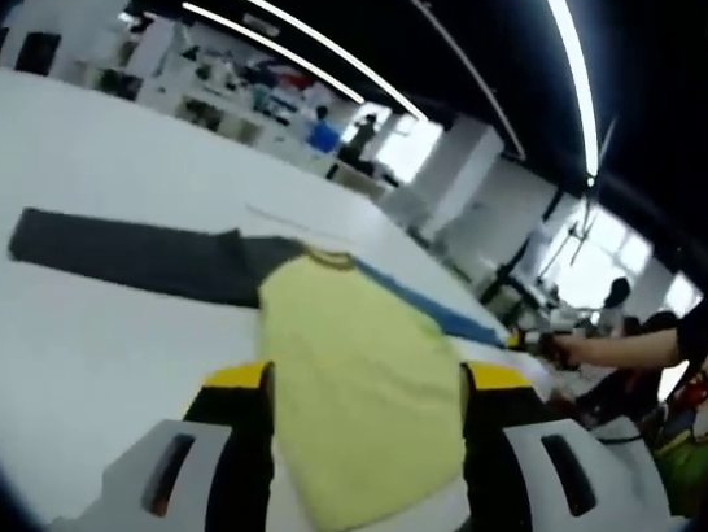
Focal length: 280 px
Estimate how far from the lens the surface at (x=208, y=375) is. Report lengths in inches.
roughly 7.5 inches
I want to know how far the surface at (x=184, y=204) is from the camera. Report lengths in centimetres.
roughly 37.3 centimetres
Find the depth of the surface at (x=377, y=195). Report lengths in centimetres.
roughly 294.9 centimetres
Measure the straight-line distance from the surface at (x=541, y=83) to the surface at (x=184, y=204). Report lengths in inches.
roughly 141.9 inches
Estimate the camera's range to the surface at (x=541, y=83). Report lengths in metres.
roughly 2.109 metres
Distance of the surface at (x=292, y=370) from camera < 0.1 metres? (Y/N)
N
